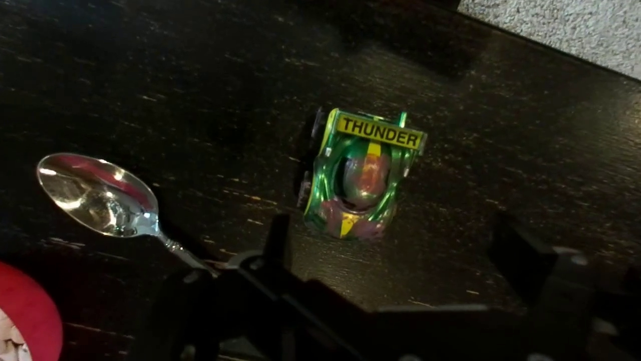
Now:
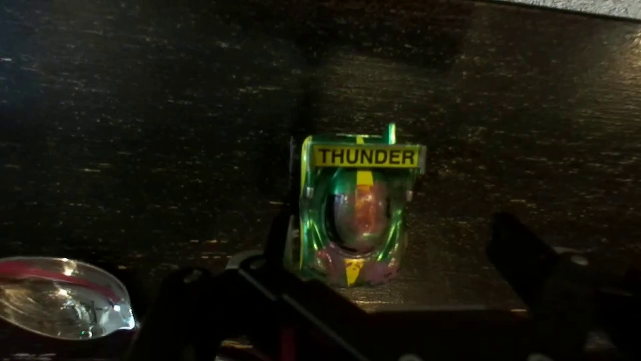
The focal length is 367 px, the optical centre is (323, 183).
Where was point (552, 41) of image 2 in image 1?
[547, 76]
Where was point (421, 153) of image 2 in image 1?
[423, 138]
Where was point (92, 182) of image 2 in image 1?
[147, 108]
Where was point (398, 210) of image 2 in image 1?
[394, 183]
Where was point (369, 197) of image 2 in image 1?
[375, 165]
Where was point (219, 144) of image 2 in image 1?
[258, 100]
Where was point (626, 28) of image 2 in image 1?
[610, 78]
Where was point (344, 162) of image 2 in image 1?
[361, 133]
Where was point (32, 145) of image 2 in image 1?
[104, 66]
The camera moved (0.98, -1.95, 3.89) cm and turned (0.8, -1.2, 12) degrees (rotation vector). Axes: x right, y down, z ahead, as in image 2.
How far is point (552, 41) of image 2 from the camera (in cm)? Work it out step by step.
Same point in image 1: (547, 76)
Lens distortion: small
Corrected for the turn = (547, 76) rotated by (-0.8, 1.2, -12) degrees = (530, 35)
Shift in x = 530 − 552 = -22 px
Pixels from centre = 530 − 323 = 207 px
Depth = (focal length × move right − pixels from centre × move ahead) / shift = (367 × 0.98 − 207 × 3.89) / (-22) = (359.66 − 805.23) / (-22) = -445.57 / (-22) = 20.3 cm
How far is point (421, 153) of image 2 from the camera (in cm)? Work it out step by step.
Same point in image 1: (423, 138)
Lens distortion: small
Corrected for the turn = (423, 138) rotated by (-0.8, 1.2, -12) degrees = (420, 122)
Shift in y = 122 − 153 = -31 px
Pixels from centre = 122 − 183 = -61 px
Depth = (focal length × move down − pixels from centre × move ahead) / shift = (367 × (-1.95) − (-61) × 3.89) / (-31) = (-715.65 − (-237.29)) / (-31) = -478.36 / (-31) = 15.4 cm
